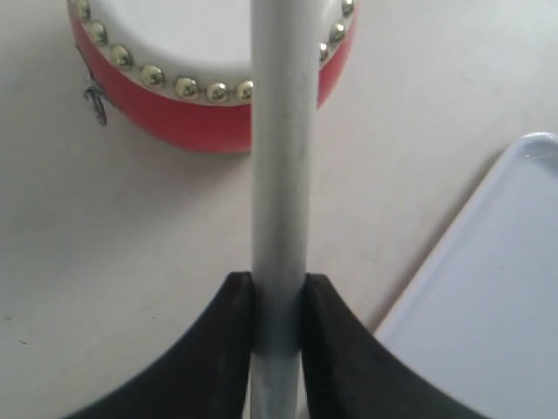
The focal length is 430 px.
Query: In terms of depth, which comes first from the camera: the spot at x=32, y=303 or the spot at x=430, y=119? Reply in plain English.
Result: The spot at x=32, y=303, by the look of it.
Query: Please tell me the depth of the spot at x=220, y=30 as seen from the camera. Reply in plain English.
Result: Maybe 16.2cm.
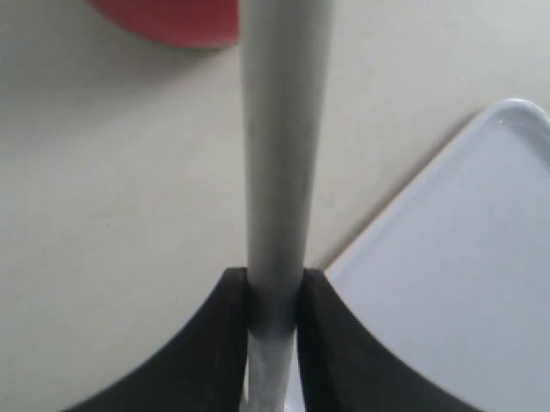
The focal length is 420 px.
Query: In terms of depth, which comes first from the camera: the spot at x=169, y=344 or the spot at x=481, y=81? Reply in plain English.
Result: The spot at x=169, y=344, by the look of it.
Query: Please tell me the depth of the spot at x=443, y=180 as seen from the camera. Reply in plain English.
Result: Maybe 28.0cm.
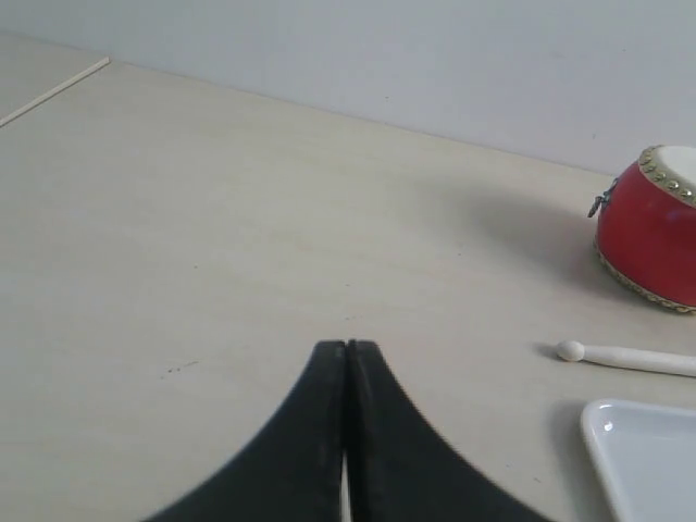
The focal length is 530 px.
Query: In terms of depth, which comes first from the camera: the spot at x=541, y=214 or the spot at x=128, y=314? Reply in plain English.
Result: The spot at x=128, y=314, by the look of it.
Query: Please tell me the depth of the spot at x=424, y=319 as seen from the camera. Reply in plain English.
Result: Maybe 40.2cm.
